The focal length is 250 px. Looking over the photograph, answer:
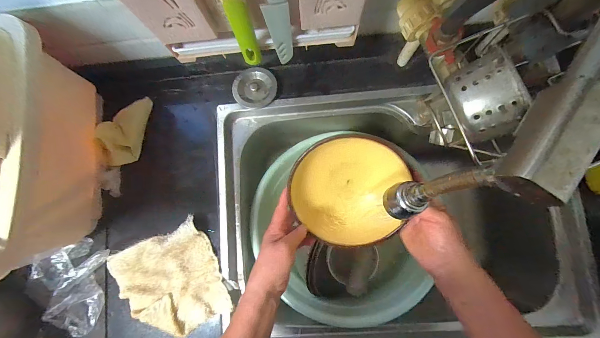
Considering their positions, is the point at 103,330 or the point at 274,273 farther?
the point at 103,330

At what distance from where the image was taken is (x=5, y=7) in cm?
34.8

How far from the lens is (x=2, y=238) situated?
0.30 m

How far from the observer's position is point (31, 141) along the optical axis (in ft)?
1.09

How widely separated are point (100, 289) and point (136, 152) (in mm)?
252

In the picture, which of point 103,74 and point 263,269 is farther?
point 103,74

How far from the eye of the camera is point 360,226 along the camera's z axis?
1.393ft

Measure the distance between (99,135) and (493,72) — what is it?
55.1 centimetres

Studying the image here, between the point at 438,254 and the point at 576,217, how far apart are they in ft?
1.02

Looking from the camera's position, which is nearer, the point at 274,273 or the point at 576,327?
the point at 274,273

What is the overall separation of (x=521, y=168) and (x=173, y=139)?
543 mm

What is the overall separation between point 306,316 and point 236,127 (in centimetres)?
36.9

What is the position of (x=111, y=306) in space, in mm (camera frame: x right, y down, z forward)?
(-338, 246, 454)

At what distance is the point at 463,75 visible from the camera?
0.668 ft

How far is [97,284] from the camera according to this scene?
457 mm

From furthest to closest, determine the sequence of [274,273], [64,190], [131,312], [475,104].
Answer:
[131,312] → [64,190] → [274,273] → [475,104]

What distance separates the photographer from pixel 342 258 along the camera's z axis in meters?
0.51

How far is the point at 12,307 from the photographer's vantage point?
414mm

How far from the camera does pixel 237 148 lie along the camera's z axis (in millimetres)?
488

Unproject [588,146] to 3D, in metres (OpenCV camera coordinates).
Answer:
(0.139, -0.011, 0.121)

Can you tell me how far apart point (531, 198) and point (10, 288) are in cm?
90.6

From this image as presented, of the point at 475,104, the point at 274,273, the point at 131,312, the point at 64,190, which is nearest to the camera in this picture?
the point at 475,104

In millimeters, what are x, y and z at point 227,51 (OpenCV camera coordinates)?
(-98, -158, 339)
